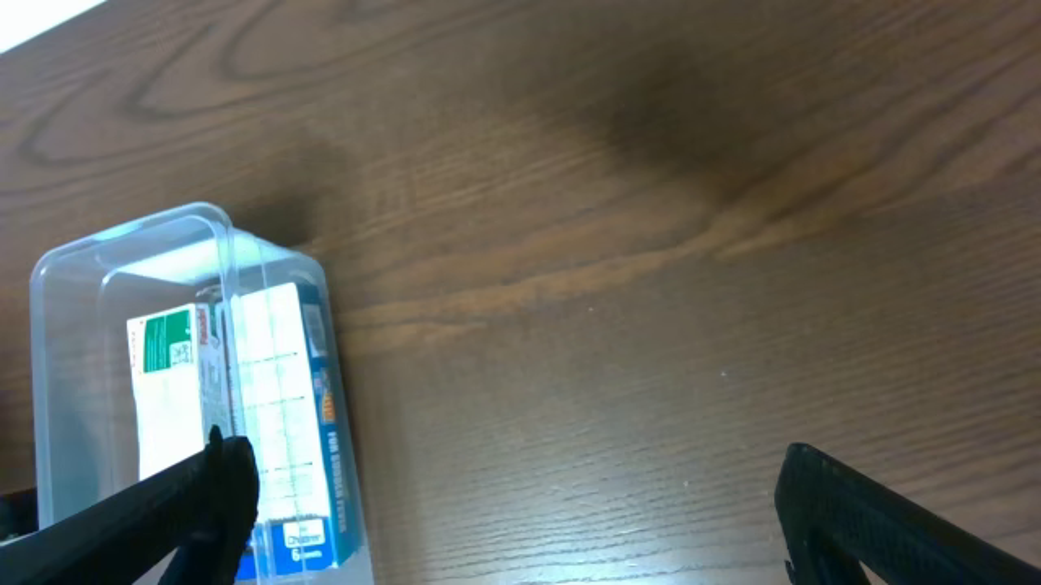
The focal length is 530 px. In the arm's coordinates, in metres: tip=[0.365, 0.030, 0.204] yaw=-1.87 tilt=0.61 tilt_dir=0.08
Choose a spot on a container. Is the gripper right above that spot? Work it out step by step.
Container: at (171, 259)
Spot straight below the gripper: (613, 400)
Offset right in the picture ~ -0.232 m
Offset up in the picture ~ 0.078 m
Picture right, in the arm's axes = (cos(yaw), sin(yaw)) = (cos(-1.87), sin(-1.87)) = (-0.295, -0.956)
Picture up, in the arm's axes = (-sin(yaw), cos(yaw)) = (0.956, -0.295)
Move = offset right * picture right + offset up * picture up = -0.232 * (-0.295, -0.956) + 0.078 * (0.956, -0.295) = (0.143, 0.199) m
New position = tip + move = (0.365, 0.030) + (0.143, 0.199) = (0.508, 0.229) m
Distance to move = sqrt(0.143**2 + 0.199**2) = 0.245 m
Lined up (within 0.02 m)? 0.245 >= 0.02, so no
